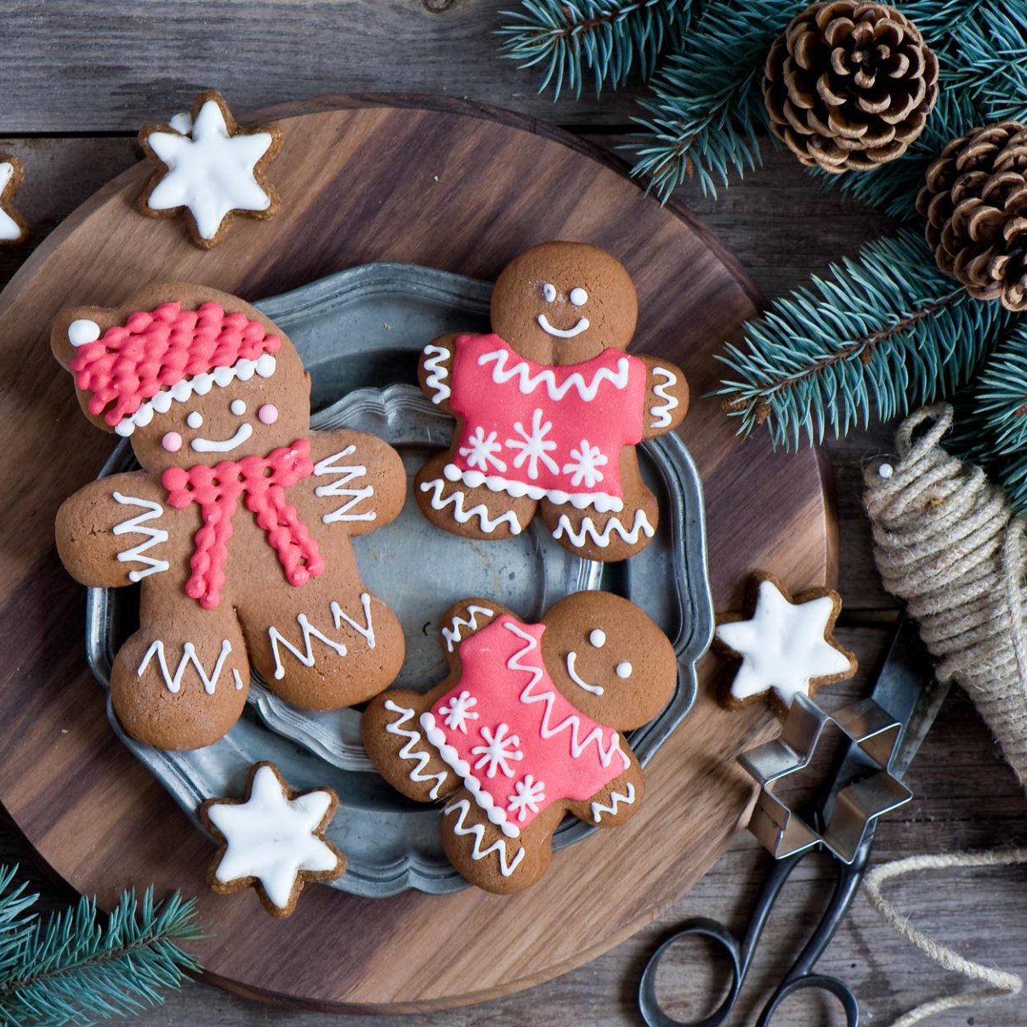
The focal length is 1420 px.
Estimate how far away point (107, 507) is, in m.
0.453
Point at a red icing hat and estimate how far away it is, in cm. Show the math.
Position in the image: (167, 360)
Endpoints: (76, 387), (279, 337)
Size in the image = sqrt((279 - 76)^2 + (387 - 337)^2) = 209 px
True size ≈ 6.6 cm
Depth = focal length * true size / size in the image = 1420 * 6.6 / 209 = 44.8 cm
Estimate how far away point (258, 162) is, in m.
0.473
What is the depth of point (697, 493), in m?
0.475
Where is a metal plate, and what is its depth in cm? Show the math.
Position in the image: (415, 573)
Endpoints: (337, 886), (488, 284)
Size in the image = sqrt((488 - 337)^2 + (886 - 284)^2) = 621 px
True size ≈ 21.5 cm
Depth = focal length * true size / size in the image = 1420 * 21.5 / 621 = 49.2 cm
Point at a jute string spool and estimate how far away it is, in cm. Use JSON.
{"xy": [1022, 708], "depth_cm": 48.5}
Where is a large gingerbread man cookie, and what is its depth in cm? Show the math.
Position in the image: (222, 516)
Endpoints: (160, 284), (280, 695)
Size in the image = sqrt((280 - 160)^2 + (695 - 284)^2) = 428 px
True size ≈ 13.8 cm
Depth = focal length * true size / size in the image = 1420 * 13.8 / 428 = 45.8 cm
